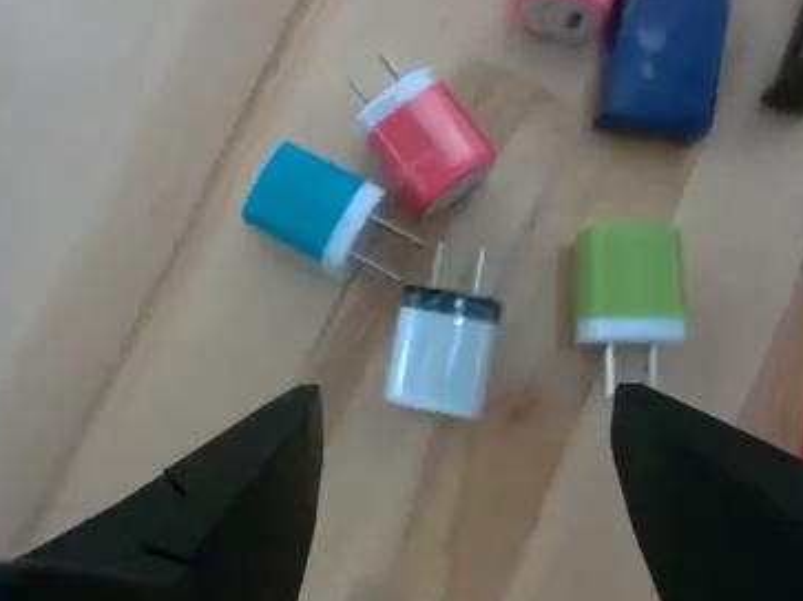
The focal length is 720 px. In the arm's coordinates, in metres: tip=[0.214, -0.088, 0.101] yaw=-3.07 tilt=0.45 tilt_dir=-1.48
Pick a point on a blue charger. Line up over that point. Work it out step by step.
Blue charger: at (658, 93)
Where the gripper would land: (448, 388)
Offset right in the picture ≈ 0.064 m
Offset up in the picture ≈ 0.088 m
Picture right, in the arm's axes = (cos(yaw), sin(yaw)) = (cos(-3.07), sin(-3.07)) = (-0.997, -0.072)
Picture up, in the arm's axes = (-sin(yaw), cos(yaw)) = (0.072, -0.997)
Move = offset right × picture right + offset up × picture up = 0.064 × (-0.997, -0.072) + 0.088 × (0.072, -0.997) = (-0.057, -0.092) m
Goal = tip + move = (0.214, -0.088) + (-0.057, -0.092) = (0.157, -0.180) m
Length of the move = √((-0.057)² + (-0.092)²) = 0.108 m
Lined up before the move (within 0.02 m)? 0.108 ≥ 0.02, so no
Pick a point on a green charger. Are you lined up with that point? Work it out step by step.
Green charger: at (629, 252)
Where the gripper would land: (448, 388)
Offset right in the picture ≈ 0.051 m
Offset up in the picture ≈ 0.037 m
Picture right, in the arm's axes = (cos(yaw), sin(yaw)) = (cos(-3.07), sin(-3.07)) = (-0.997, -0.072)
Picture up, in the arm's axes = (-sin(yaw), cos(yaw)) = (0.072, -0.997)
Move = offset right × picture right + offset up × picture up = 0.051 × (-0.997, -0.072) + 0.037 × (0.072, -0.997) = (-0.048, -0.041) m
Goal = tip + move = (0.214, -0.088) + (-0.048, -0.041) = (0.166, -0.129) m
Length of the move = √((-0.048)² + (-0.041)²) = 0.063 m
Lined up (within 0.02 m)? 0.063 ≥ 0.02, so no
